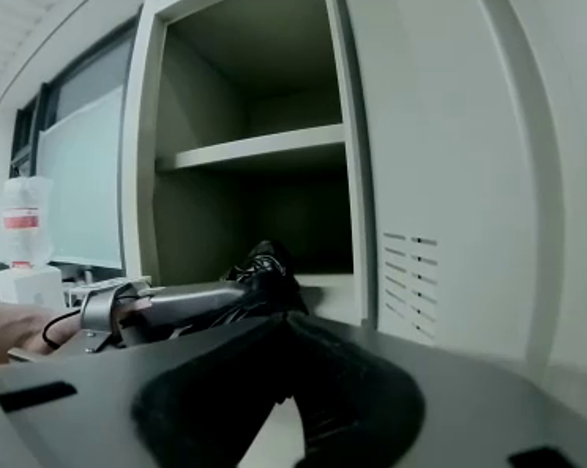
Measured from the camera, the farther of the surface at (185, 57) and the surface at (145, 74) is the surface at (185, 57).
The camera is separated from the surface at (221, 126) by 17.3 inches.
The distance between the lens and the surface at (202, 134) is 14.8 inches.
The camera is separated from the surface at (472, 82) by 2.5 inches.
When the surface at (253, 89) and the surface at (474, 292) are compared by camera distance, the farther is the surface at (253, 89).
